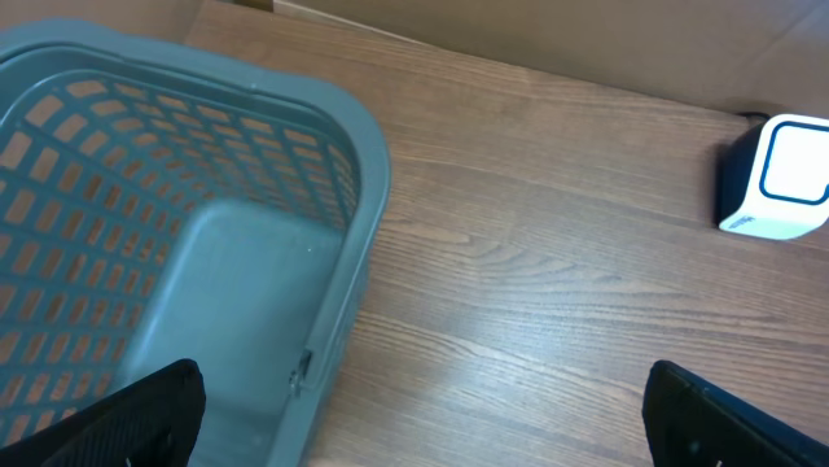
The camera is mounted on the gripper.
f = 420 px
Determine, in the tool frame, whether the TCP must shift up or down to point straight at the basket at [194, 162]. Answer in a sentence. To aim directly at the basket at [194, 162], the end effector must shift, in its own frame, down.
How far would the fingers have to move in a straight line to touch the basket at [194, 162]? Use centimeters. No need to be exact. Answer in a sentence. Right now, the basket is 41 centimetres from the gripper tips.
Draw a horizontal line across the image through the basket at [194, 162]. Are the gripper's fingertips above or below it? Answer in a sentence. The gripper's fingertips appear below the basket at [194, 162] in the image.
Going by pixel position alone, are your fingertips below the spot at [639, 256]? Yes.
